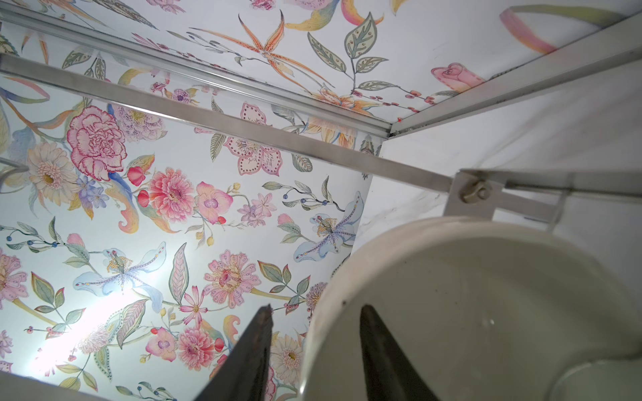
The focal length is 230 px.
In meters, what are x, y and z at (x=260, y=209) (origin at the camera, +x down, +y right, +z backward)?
(0.048, -0.137, -0.593)

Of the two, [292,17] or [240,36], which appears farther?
[240,36]

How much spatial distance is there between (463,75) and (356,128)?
11.45 inches

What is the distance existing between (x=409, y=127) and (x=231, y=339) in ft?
2.25

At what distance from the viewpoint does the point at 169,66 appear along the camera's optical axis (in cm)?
52.1

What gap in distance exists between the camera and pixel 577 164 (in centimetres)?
13.3

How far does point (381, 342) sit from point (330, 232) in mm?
539

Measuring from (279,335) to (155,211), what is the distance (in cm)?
46.0

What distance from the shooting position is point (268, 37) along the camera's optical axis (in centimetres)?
33.1

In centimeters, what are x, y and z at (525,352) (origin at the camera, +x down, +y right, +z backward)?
(6.0, 8.4, -8.8)

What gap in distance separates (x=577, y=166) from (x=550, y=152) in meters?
0.02

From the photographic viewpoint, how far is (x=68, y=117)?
0.55m

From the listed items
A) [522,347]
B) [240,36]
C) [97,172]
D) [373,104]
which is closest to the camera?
[522,347]

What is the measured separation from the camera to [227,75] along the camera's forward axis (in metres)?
0.52

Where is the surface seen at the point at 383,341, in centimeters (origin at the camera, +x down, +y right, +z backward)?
(4.5, 2.2, -7.1)

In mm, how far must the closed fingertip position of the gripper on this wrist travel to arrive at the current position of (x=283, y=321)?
616

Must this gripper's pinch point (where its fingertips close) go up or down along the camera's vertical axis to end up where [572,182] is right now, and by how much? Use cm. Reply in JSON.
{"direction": "up", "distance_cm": 5.3}

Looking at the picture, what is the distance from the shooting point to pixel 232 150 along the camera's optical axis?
0.57 m

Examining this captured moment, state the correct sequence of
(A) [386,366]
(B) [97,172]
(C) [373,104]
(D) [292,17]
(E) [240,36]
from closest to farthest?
(A) [386,366] < (D) [292,17] < (E) [240,36] < (C) [373,104] < (B) [97,172]

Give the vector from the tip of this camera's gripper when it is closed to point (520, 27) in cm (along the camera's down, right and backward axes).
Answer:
(-17.4, 17.0, -8.6)

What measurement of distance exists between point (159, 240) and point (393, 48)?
66.2cm

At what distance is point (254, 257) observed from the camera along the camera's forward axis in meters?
0.61

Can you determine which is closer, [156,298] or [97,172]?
[97,172]

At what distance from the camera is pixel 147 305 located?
612mm

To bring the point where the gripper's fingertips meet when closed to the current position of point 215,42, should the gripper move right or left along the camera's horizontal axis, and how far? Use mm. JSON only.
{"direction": "left", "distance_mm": 172}

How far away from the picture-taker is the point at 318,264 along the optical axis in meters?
0.61
